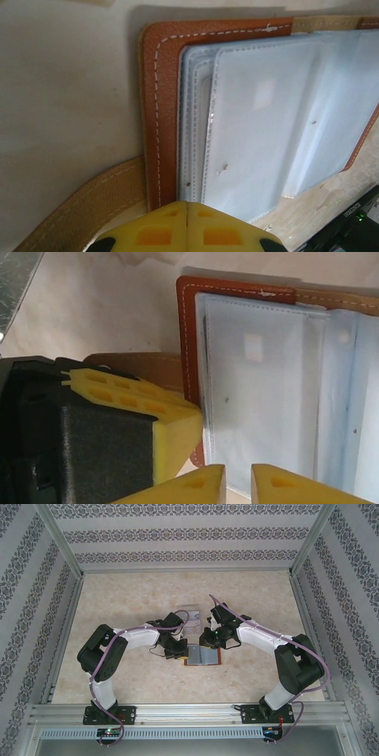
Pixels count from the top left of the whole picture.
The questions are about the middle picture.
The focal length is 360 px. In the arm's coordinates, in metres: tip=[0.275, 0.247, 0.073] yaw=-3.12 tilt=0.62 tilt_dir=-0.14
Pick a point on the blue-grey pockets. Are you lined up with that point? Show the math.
Blue-grey pockets: at (265, 378)
Where the gripper would land, going straight down: (319, 399)
Gap right in the picture: about -0.024 m
Gap up in the picture: about 0.003 m
Picture right, in the arm's axes = (cos(yaw), sin(yaw)) = (cos(-3.12), sin(-3.12)) = (-1.000, -0.022)
Picture up, in the arm's axes = (-sin(yaw), cos(yaw)) = (0.022, -1.000)
Move = gap right * picture right + gap up * picture up = -0.024 * (-1.000, -0.022) + 0.003 * (0.022, -1.000) = (0.024, -0.002) m
Goal = tip + move = (0.275, 0.247) + (0.024, -0.002) = (0.299, 0.245) m
Distance to move = sqrt(0.024^2 + (-0.002)^2) = 0.024 m
Lined up (within 0.02 m)? 0.024 >= 0.02, so no
